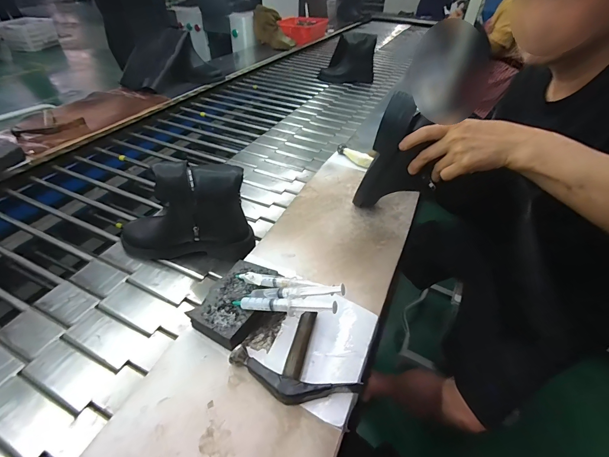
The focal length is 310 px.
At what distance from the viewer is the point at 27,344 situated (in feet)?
1.587

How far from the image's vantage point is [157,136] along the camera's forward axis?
1.063 meters

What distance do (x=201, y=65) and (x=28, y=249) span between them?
0.950 meters

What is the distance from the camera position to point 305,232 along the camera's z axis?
618 millimetres

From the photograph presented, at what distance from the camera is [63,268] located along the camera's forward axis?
2.935 feet

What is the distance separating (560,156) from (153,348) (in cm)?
63.8

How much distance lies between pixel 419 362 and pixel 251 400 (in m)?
0.913

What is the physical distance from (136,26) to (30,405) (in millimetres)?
1745

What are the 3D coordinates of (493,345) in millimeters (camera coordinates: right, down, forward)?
(450, 279, 743)

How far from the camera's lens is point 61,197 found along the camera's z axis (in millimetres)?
808

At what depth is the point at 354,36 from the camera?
1.531 meters

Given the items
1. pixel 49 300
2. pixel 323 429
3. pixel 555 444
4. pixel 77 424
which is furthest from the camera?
pixel 555 444

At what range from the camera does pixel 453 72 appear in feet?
4.341

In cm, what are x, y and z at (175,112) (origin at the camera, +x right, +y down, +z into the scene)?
(-49.8, -44.6, 120.3)

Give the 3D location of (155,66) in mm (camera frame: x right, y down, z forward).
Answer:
(-587, -637, 1228)

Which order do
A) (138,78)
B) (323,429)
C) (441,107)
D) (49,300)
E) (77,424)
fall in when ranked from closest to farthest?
(323,429) < (77,424) < (49,300) < (138,78) < (441,107)

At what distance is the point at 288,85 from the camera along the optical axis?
4.934 feet

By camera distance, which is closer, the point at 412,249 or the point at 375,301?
the point at 375,301

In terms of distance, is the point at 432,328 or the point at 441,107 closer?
the point at 432,328

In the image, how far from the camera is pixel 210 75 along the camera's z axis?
1.355 metres

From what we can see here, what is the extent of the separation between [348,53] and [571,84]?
3.679ft

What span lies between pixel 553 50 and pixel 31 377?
99.3cm

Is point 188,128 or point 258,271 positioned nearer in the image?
point 258,271
